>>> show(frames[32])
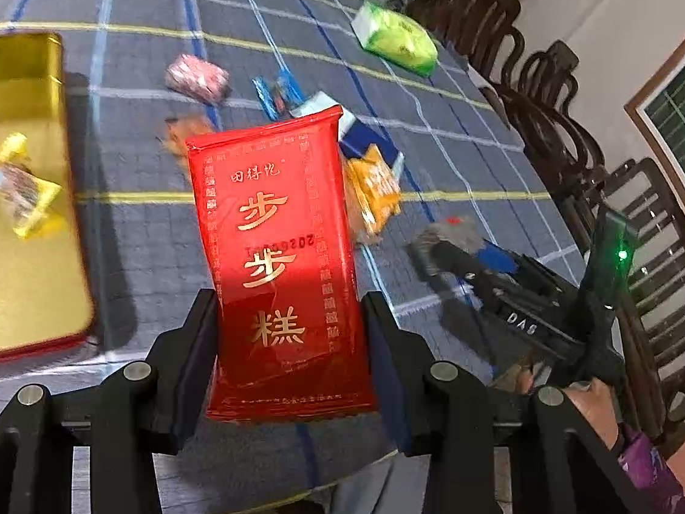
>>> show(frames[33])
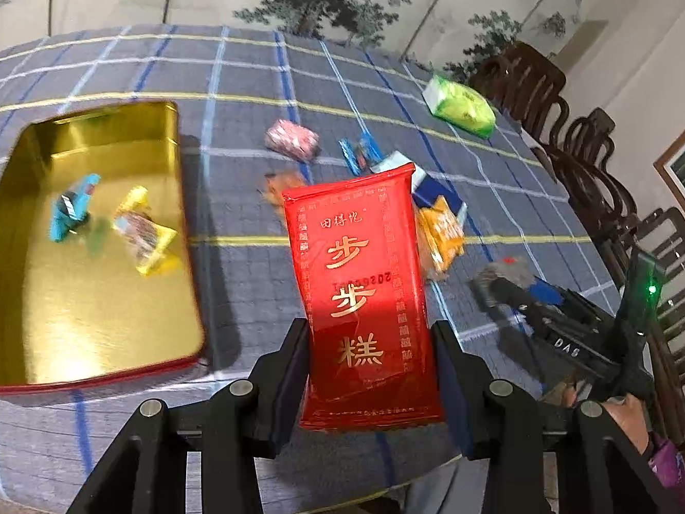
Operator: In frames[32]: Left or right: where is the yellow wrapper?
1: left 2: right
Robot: 1
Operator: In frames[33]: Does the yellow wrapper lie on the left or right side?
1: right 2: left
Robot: 2
